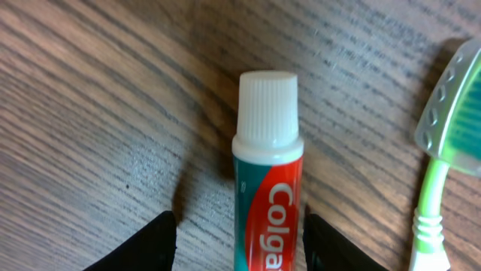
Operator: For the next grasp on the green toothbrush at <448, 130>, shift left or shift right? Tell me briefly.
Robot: To reach the green toothbrush at <448, 130>, the hand has to go right.
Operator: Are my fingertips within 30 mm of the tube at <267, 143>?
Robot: nope
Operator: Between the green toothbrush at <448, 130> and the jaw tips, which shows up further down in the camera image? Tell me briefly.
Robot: In the camera image, the jaw tips appear further down.
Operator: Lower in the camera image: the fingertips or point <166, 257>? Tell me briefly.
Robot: Point <166, 257> is lower in the camera image.
